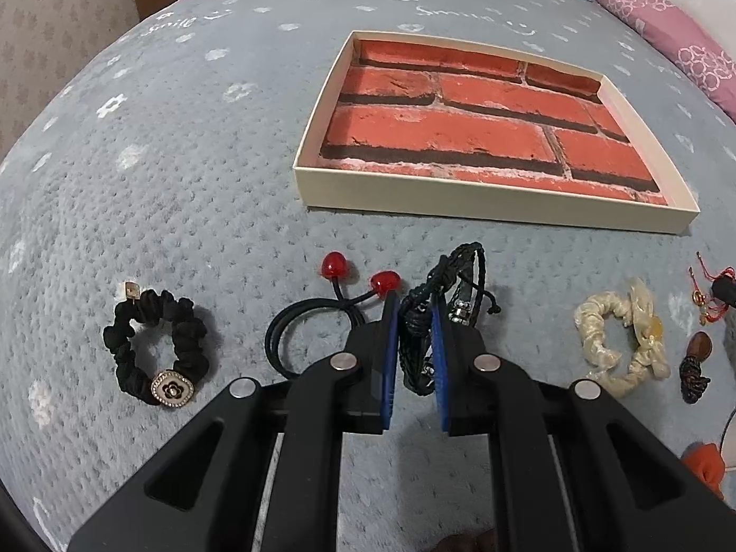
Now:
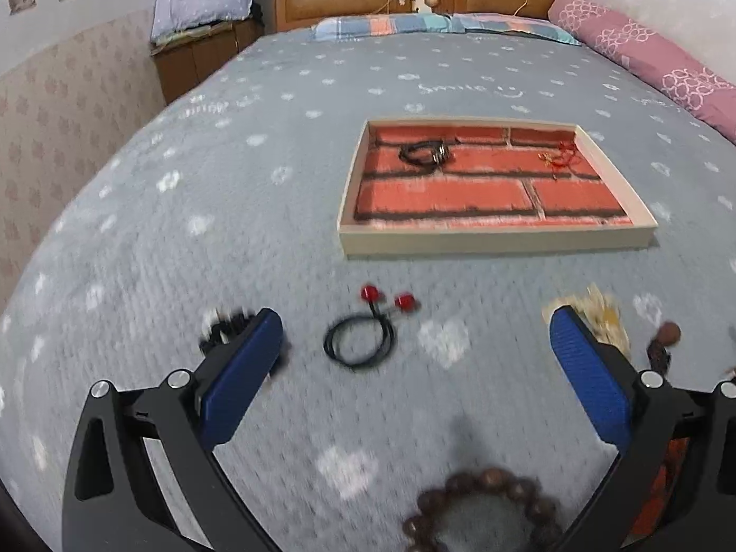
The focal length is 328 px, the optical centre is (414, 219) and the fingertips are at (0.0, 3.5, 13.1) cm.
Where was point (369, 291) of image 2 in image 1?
[334, 263]
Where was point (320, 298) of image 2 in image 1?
[264, 268]
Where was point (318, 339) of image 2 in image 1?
[257, 334]
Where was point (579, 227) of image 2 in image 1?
[613, 198]
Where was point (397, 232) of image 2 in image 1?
[379, 174]
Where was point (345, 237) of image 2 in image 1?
[304, 177]
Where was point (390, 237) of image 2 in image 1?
[368, 182]
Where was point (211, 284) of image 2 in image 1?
[128, 241]
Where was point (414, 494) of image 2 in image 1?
out of view
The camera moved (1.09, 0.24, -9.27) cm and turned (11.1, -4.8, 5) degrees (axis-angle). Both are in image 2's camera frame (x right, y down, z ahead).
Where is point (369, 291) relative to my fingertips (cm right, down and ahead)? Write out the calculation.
Same point in image 1: (334, 263)
Lens distortion: small
Without the rotation = (334, 263) rotated by (-11.1, 4.8, -5) degrees = (367, 335)
Parallax in y = 335 - 291 = 44 px
Pixels from centre = 335 - 219 = 116 px
Depth = (focal length · move down - pixels from centre · move ahead) / parallax = (328 · 0.24 - 116 · (-9.27)) / 44 = (78.72 - (-1075.32)) / 44 = 1154.04 / 44 = 26.2 cm
Right of the camera = (x - centre x) · depth / focal length = (369 - 414) · 26.2 / 328 = -3.6 cm
Down from the camera = (y - centre y) · depth / focal length = (291 - 219) · 26.2 / 328 = 5.8 cm
Offset = (right, down, depth) - fingertips = (-3.6, 5.8, 26.2) - (0.0, 3.5, 13.1) = (-3.6, 2.3, 13.1) cm
Would closing now pinch that exact spot? no
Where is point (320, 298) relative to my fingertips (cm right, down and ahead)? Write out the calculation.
Same point in image 1: (264, 268)
Lens distortion: small
Without the rotation = (264, 268) rotated by (-11.1, 4.8, -5) degrees = (297, 345)
Parallax in y = 345 - 298 = 47 px
Pixels from centre = 345 - 219 = 126 px
Depth = (focal length · move down - pixels from centre · move ahead) / parallax = (328 · 0.24 - 126 · (-9.27)) / 47 = (78.72 - (-1168.02)) / 47 = 1246.74 / 47 = 26.5 cm
Right of the camera ≈ -8.0 cm
Down from the camera ≈ 6.7 cm
Offset = (right, down, depth) - fingertips = (-8.0, 6.7, 26.5) - (0.0, 3.5, 13.1) = (-8.0, 3.2, 13.4) cm
Would closing now pinch that exact spot? no
